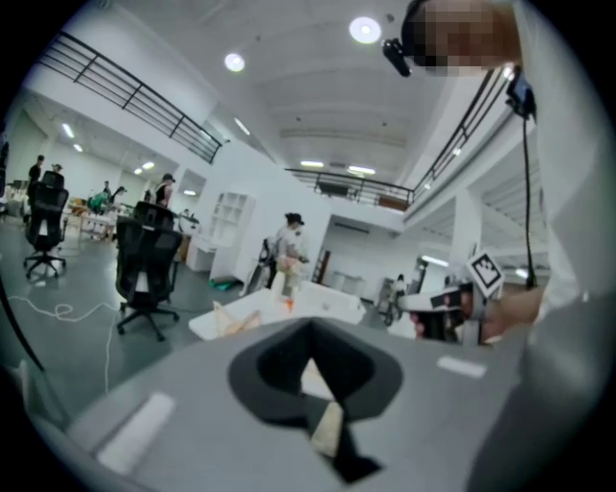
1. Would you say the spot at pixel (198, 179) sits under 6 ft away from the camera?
no
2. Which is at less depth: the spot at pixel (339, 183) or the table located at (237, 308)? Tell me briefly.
Closer: the table located at (237, 308)
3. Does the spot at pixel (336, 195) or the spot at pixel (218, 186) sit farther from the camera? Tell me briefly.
The spot at pixel (336, 195), I'd say.
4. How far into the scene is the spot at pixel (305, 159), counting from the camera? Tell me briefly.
Around 22.0 ft.
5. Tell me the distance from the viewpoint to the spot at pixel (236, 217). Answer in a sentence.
The spot at pixel (236, 217) sits about 9.4 ft away.
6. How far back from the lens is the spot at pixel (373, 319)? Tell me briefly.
Maybe 11.0 ft.
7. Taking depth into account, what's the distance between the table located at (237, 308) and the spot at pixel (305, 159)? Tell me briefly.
25.1 ft or so.
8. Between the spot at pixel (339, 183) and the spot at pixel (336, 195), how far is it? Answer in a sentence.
That's roughly 1.5 ft.
